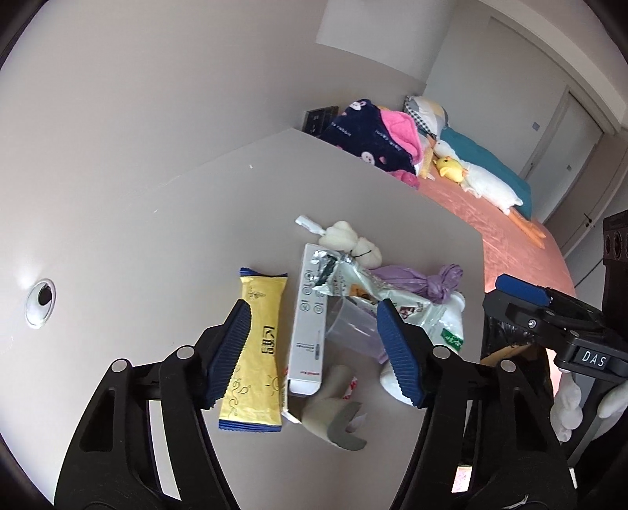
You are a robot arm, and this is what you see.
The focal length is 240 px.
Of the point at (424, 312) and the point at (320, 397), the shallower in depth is the point at (320, 397).
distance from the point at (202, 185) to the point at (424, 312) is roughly 32.1 centimetres
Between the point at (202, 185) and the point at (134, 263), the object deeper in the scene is the point at (202, 185).
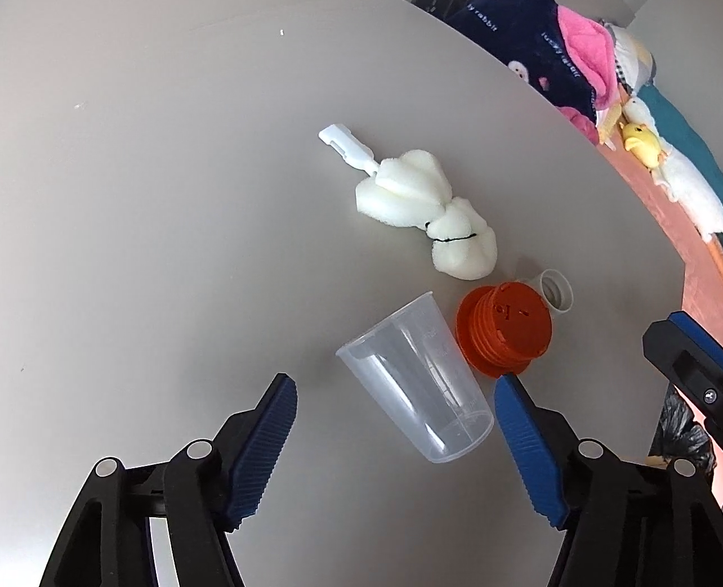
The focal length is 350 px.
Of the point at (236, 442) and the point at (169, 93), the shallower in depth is the point at (236, 442).
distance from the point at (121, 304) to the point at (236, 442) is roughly 9.2 centimetres
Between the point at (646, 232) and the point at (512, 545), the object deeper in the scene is the point at (646, 232).
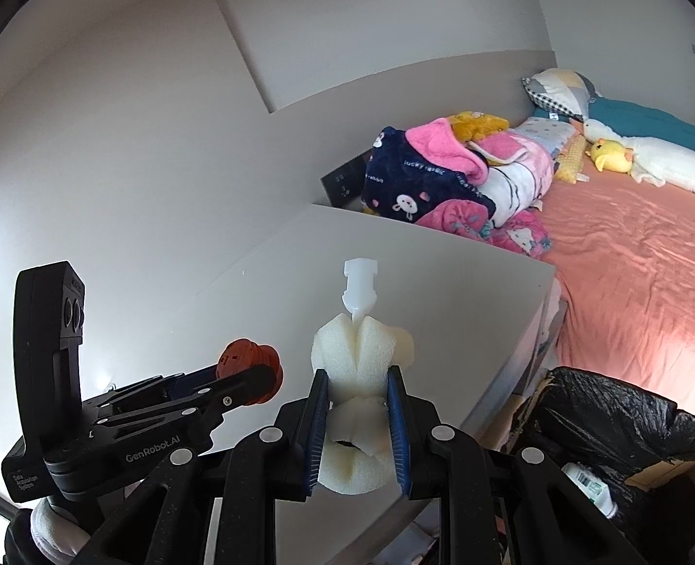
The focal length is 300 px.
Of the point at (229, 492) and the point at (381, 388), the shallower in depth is the point at (229, 492).
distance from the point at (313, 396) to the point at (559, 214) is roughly 94.3 centimetres
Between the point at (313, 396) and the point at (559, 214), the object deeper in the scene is the point at (559, 214).
